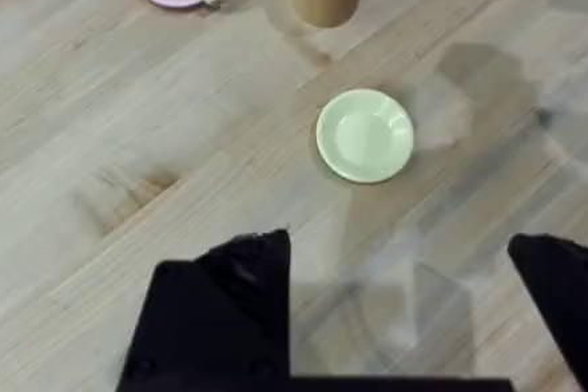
Operator: What's the pale yellow plate at pixel (365, 127)'s width? [cm]
Robot: 7.8 centimeters
